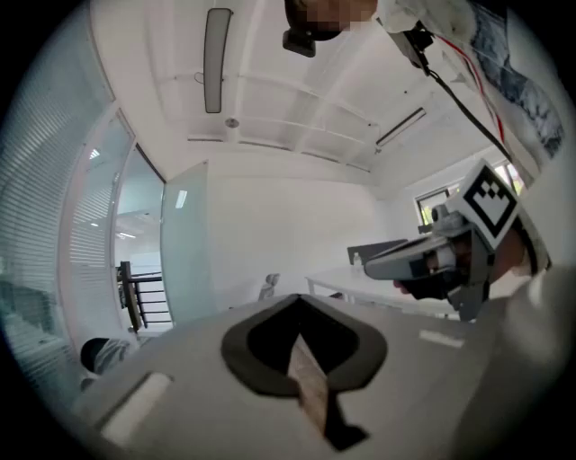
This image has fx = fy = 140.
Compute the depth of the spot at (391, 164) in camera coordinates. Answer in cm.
294 centimeters.
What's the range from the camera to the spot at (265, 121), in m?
2.13 meters.
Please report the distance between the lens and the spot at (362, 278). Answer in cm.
101 centimeters.
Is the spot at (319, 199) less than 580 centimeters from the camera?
Yes.
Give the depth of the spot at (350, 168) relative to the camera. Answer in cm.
337 centimeters.
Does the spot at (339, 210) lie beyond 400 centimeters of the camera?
No.
